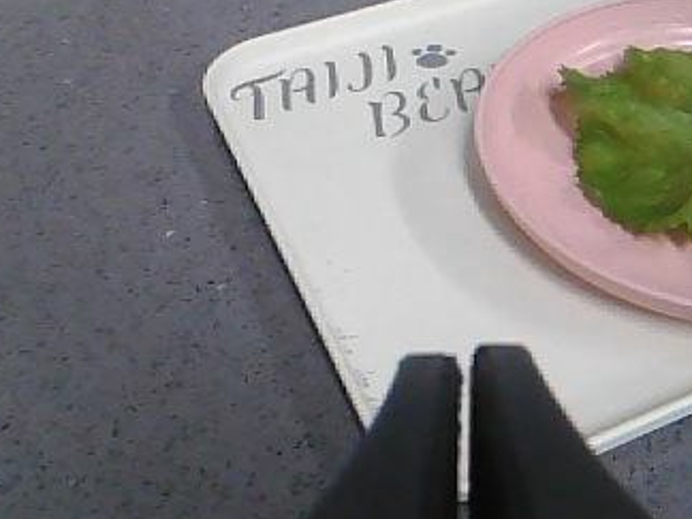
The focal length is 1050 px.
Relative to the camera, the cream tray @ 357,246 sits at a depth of 41.3 centimeters.
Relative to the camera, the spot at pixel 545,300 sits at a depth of 38.2 centimeters.
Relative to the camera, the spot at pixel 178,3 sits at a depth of 56.3 centimeters.
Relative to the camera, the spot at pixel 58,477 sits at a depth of 35.6 centimeters.
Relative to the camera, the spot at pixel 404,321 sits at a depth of 38.3 centimeters.
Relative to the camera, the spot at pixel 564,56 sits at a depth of 46.3 centimeters.
